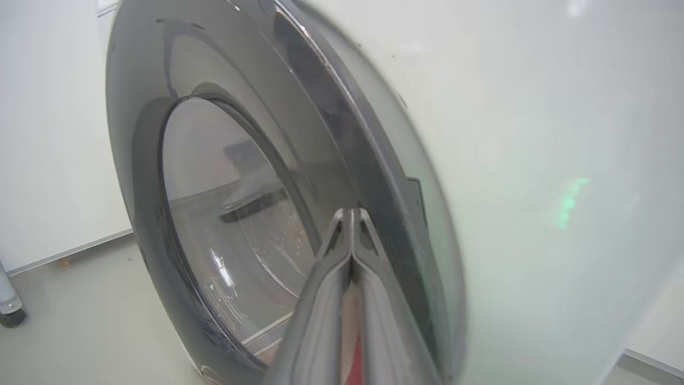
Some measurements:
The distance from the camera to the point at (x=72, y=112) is 31.6 in.
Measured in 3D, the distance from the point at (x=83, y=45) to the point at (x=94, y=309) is 32.3 in.
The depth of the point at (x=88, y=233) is 37.3 in.
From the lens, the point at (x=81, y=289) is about 32.2 in away.
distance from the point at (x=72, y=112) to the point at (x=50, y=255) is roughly 19.9 in
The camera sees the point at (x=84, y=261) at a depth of 37.5 in.
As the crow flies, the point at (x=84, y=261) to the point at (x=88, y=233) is 4.3 in.
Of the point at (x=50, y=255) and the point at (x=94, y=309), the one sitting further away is the point at (x=50, y=255).
